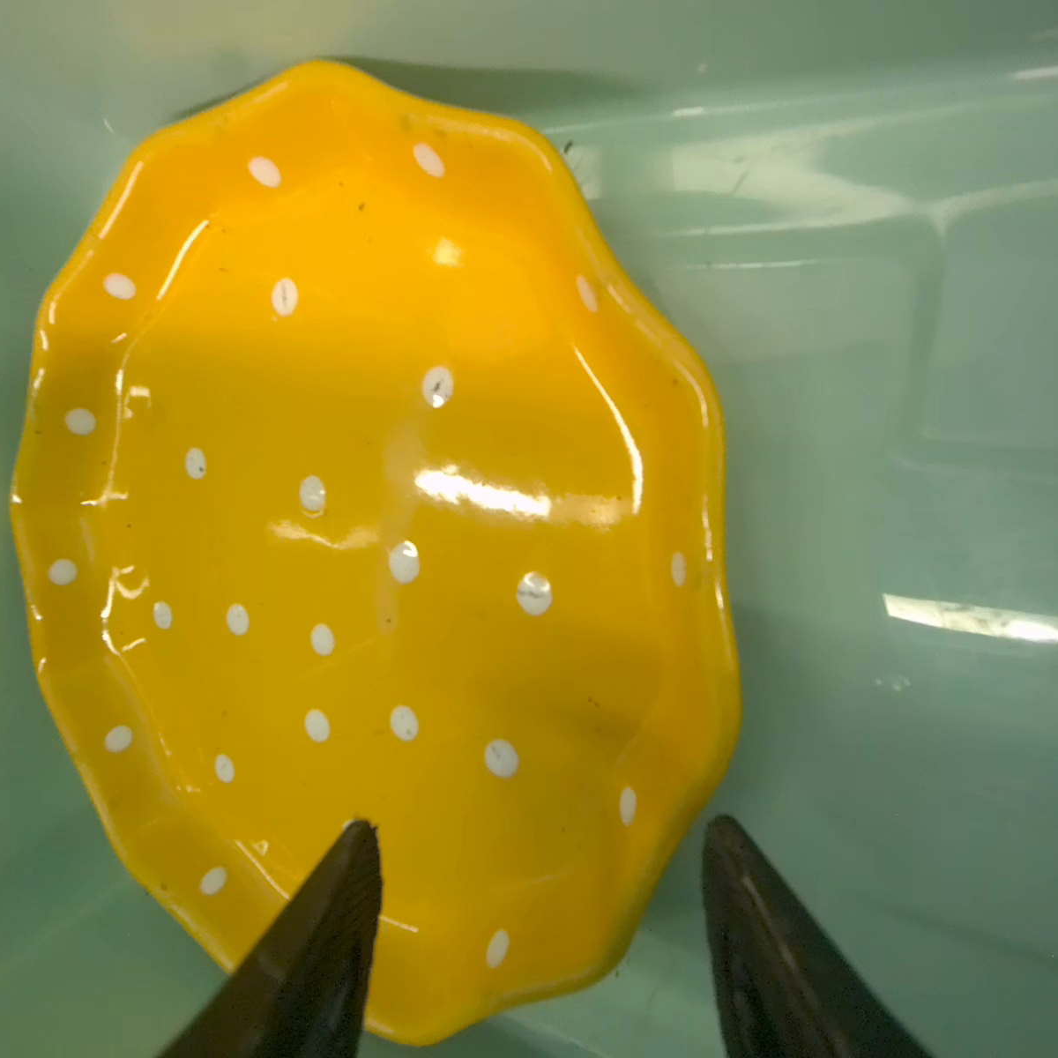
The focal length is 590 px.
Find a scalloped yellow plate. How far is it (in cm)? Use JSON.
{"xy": [368, 479], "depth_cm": 13.4}
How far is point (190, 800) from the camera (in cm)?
16.5
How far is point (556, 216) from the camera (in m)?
0.100
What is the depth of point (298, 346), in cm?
13.7
